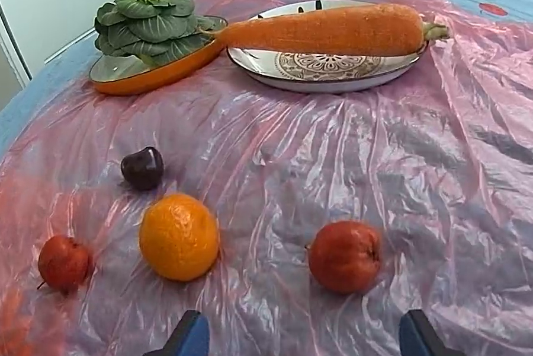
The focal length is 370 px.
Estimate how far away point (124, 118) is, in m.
0.283
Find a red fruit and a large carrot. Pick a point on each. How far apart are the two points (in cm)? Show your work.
Red fruit: at (344, 257), depth ≈ 15.5 cm
Large carrot: at (327, 30), depth ≈ 28.2 cm
Difference in the image plane ≈ 17.9 cm
Depth difference = 28.2 - 15.5 = 12.7 cm
Straight-line distance = √(difference in the image plane² + depth difference²) = √(17.9² + 12.7²) = 21.9 cm
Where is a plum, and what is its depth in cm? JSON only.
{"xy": [143, 168], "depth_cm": 22.2}
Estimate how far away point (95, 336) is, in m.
0.163
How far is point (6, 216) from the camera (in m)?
0.219
